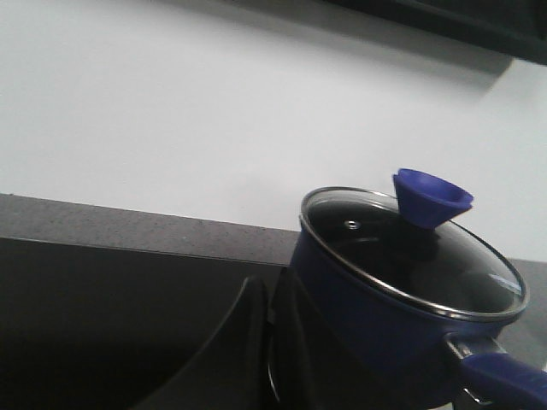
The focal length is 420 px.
Question: Would panning the wrist camera slightly right bring the metal-rimmed lid nearer the image centre?
Answer: Yes

Question: Want the metal-rimmed lid closer to the image centre? Push it from which side, right or left?
Answer: Right

Question: Counting pixel rows from the top of the image, which of the rounded blue knob or the metal-rimmed lid has the lower row index?
Answer: The rounded blue knob

Question: Which side edge, right or left, could the rounded blue knob reach only after the longer sideways trip?
Answer: Left

